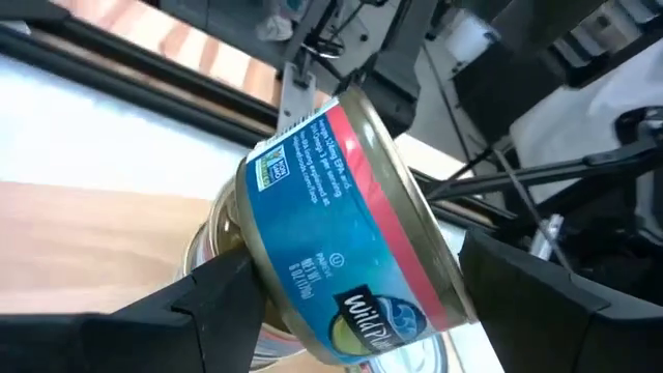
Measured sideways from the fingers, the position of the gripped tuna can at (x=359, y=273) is 0.003 m to the left.
